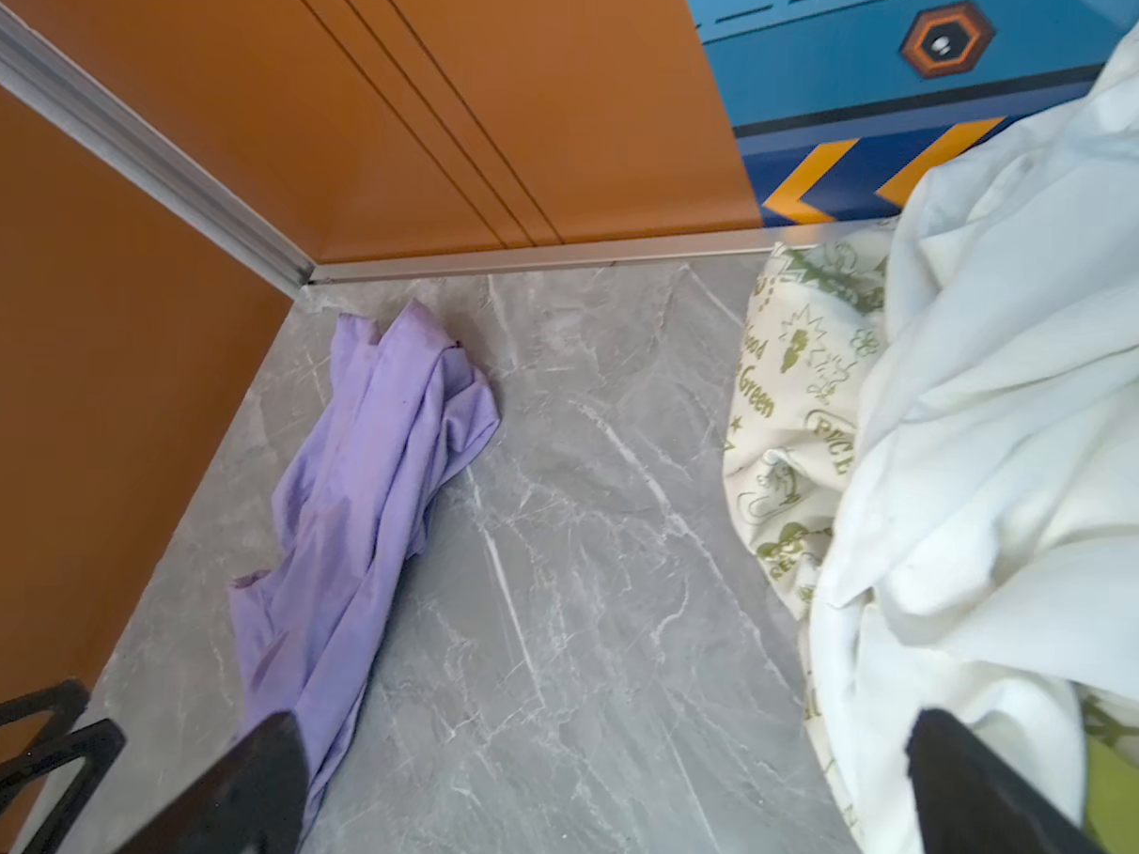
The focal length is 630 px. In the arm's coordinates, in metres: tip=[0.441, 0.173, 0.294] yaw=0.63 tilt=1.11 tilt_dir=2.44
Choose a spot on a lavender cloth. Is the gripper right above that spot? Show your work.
Lavender cloth: at (405, 428)
Where the gripper would land: (840, 796)
Error right in the image ≈ -0.275 m
Error up in the image ≈ 0.234 m
Image right, in the arm's axes = (cos(yaw), sin(yaw)) = (cos(0.63), sin(0.63)) = (0.808, 0.589)
Image up, in the arm's axes = (-sin(yaw), cos(yaw)) = (-0.589, 0.808)
Move = error right × image right + error up × image up = -0.275 × (0.808, 0.589) + 0.234 × (-0.589, 0.808) = (-0.360, 0.027) m
Goal = tip + move = (0.441, 0.173) + (-0.360, 0.027) = (0.081, 0.200) m
Length of the move = √((-0.360)² + 0.027²) = 0.361 m
Lined up (within 0.02 m)? 0.361 ≥ 0.02, so no
